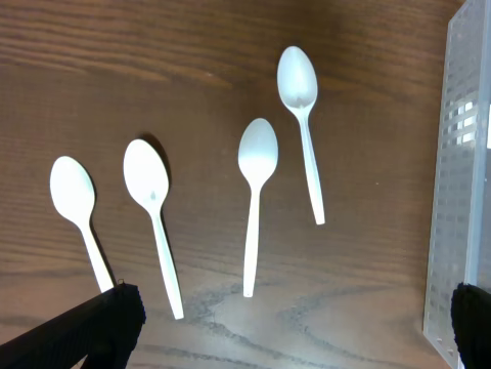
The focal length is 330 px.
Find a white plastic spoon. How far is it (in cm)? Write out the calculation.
Pixel: (145, 174)
Opposite edges: (136, 139), (181, 318)
Size in pixels = sqrt((181 - 136)**2 + (318 - 139)**2) = 185 px
Physical size ~ 17.1 cm
Depth = focal length * physical size / size in pixels = 330 * 17.1 / 185 = 30.5 cm
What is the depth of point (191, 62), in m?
0.32
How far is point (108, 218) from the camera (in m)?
0.31
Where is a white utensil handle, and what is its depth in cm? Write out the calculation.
Pixel: (171, 282)
Opposite edges: (155, 215), (179, 317)
Size in pixels = sqrt((179 - 155)**2 + (317 - 215)**2) = 105 px
Physical size ~ 9.9 cm
Depth = focal length * physical size / size in pixels = 330 * 9.9 / 105 = 31.1 cm
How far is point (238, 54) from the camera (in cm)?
32.3
